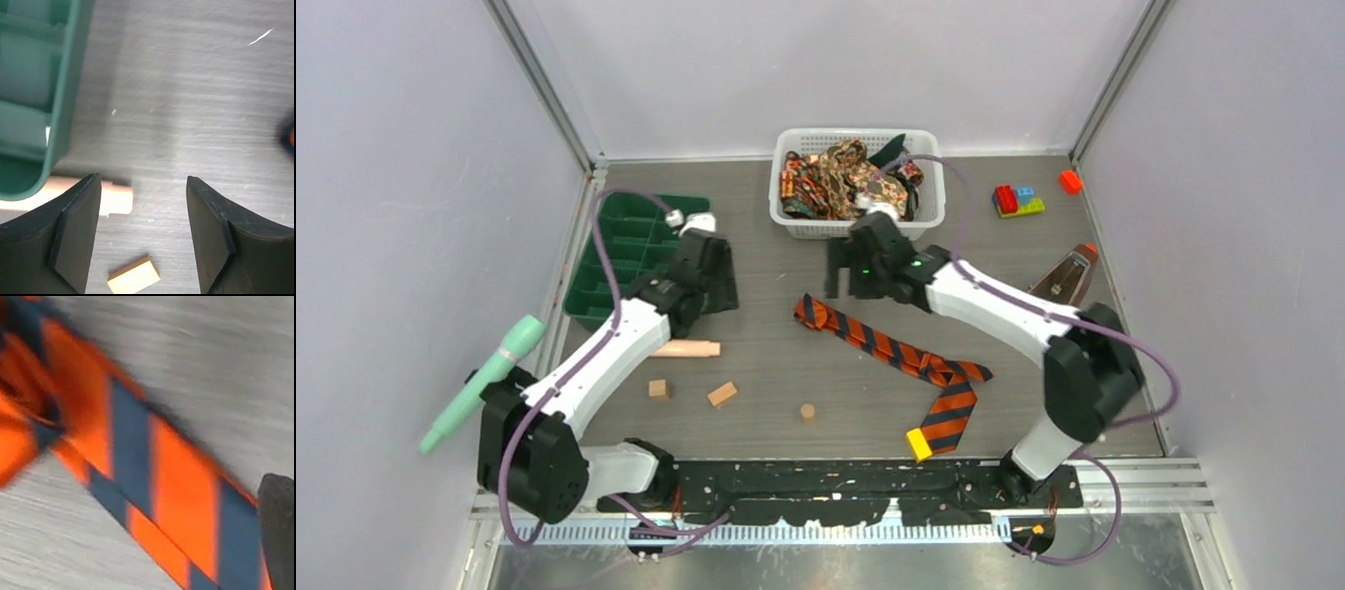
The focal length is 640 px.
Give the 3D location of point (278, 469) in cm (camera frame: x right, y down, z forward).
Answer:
(5.0, 1.0, 25.5)

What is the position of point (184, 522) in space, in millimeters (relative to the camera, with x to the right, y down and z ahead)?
(14, 31, 256)

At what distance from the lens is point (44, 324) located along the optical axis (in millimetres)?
248

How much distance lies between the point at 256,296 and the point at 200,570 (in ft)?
0.357

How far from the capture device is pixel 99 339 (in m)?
0.256

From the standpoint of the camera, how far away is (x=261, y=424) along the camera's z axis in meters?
0.252

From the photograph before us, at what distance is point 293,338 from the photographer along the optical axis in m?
0.243

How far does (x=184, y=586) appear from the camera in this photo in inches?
10.53

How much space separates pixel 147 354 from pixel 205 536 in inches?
2.96

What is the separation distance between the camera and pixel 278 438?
252mm

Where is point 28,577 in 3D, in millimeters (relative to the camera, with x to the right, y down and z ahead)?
(-53, 60, 285)

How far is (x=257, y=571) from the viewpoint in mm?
256

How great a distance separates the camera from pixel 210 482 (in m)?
0.250

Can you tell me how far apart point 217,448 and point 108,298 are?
7.4 centimetres

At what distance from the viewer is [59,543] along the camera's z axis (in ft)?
0.915
